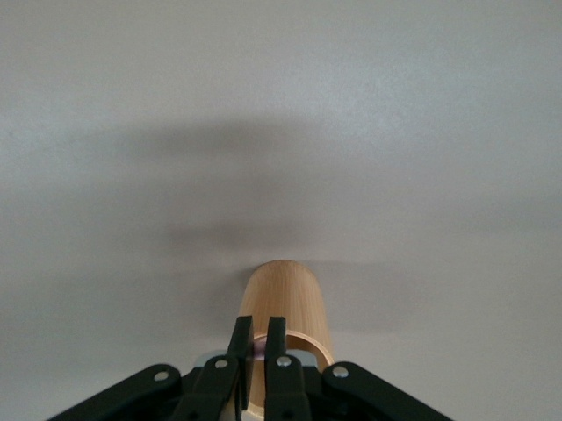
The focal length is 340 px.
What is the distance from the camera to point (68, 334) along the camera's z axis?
0.39 metres

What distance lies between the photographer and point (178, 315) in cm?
38.2

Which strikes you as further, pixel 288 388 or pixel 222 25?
pixel 222 25

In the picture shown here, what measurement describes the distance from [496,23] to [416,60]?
7.5 cm

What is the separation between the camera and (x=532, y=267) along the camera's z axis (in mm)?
358

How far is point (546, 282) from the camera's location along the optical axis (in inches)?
14.26

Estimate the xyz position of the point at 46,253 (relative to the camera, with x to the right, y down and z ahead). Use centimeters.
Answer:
(-25.8, 4.6, 36.7)

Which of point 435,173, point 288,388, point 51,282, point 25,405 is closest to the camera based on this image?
point 288,388

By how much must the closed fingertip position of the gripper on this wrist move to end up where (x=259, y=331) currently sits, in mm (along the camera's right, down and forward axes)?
(-6, 26, 78)

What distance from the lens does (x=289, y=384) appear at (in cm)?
10.3

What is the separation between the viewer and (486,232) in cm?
35.0

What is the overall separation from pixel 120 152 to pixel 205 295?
0.17 metres

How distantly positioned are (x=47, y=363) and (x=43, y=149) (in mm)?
256

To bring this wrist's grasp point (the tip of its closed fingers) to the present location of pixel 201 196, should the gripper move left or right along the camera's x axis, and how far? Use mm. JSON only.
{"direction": "left", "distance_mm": 73}

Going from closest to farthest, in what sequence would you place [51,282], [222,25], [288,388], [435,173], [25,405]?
[288,388] < [222,25] < [435,173] < [51,282] < [25,405]

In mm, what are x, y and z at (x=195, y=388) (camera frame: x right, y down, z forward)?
(-26, 53, 101)

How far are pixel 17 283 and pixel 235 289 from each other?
246 mm

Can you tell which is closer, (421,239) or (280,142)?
(280,142)

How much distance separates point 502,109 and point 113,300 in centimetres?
44.9

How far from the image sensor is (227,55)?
313 millimetres

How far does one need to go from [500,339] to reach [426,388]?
0.10m

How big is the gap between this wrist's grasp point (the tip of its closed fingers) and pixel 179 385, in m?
0.06

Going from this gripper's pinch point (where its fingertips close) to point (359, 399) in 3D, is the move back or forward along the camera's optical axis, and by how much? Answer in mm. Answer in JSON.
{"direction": "back", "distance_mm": 68}

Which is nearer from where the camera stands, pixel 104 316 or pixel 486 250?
pixel 486 250

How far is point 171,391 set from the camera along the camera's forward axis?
0.348ft

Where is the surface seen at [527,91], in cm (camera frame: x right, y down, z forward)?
(22.8, -11.3, 31.4)

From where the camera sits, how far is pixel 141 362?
400 mm
